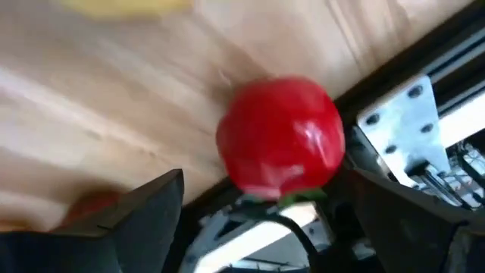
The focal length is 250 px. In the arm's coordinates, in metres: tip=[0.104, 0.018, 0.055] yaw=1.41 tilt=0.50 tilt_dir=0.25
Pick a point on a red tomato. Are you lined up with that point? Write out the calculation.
Red tomato: pixel (280, 136)
Going straight down, the gripper lands at: (263, 158)
Gap right in the image ≈ 0.009 m
Gap up in the image ≈ 0.009 m
Image right, in the arm's axes = (cos(yaw), sin(yaw)) = (cos(1.41), sin(1.41)) = (0.160, 0.987)
Image up, in the arm's axes = (-sin(yaw), cos(yaw)) = (-0.987, 0.160)
Move = gap right · image right + gap up · image up = 0.009 · (0.160, 0.987) + 0.009 · (-0.987, 0.160) = (-0.007, 0.010) m
Target = tip + move = (0.104, 0.018) + (-0.007, 0.010) = (0.097, 0.028) m
Distance to move = √((-0.007)² + 0.010²) = 0.012 m
Lined up (within 0.02 m)? 0.012 < 0.02, so yes
